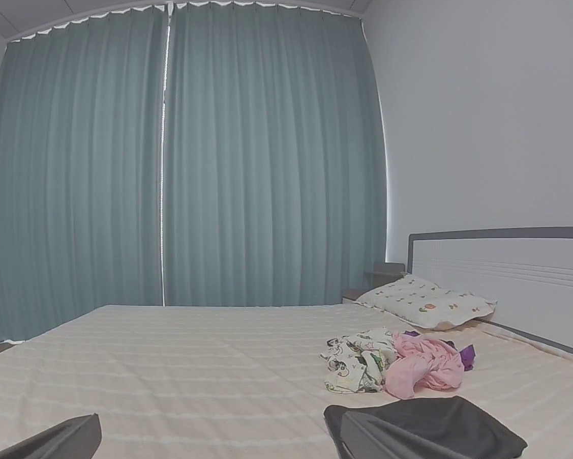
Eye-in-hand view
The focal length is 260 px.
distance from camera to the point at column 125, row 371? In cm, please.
50.9 centimetres

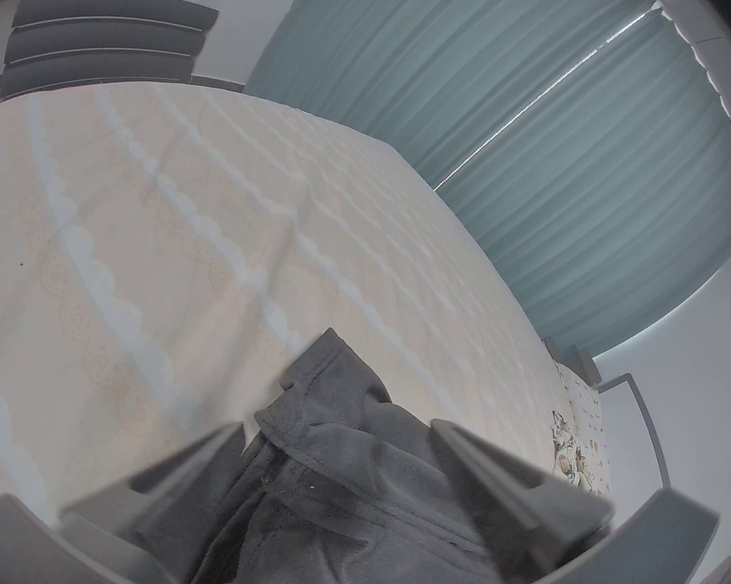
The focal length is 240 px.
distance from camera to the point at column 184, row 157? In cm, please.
15.7 centimetres

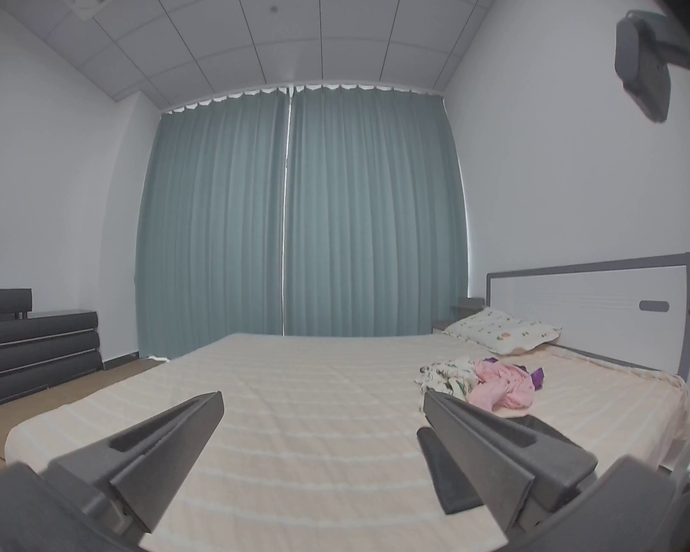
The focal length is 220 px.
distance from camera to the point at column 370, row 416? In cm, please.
51.2 centimetres

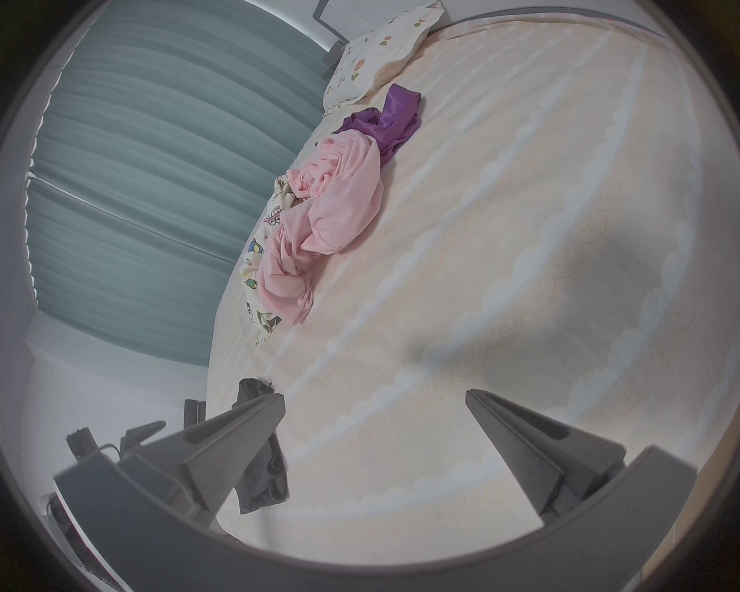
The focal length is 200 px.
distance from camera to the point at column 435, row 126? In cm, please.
20.3 centimetres

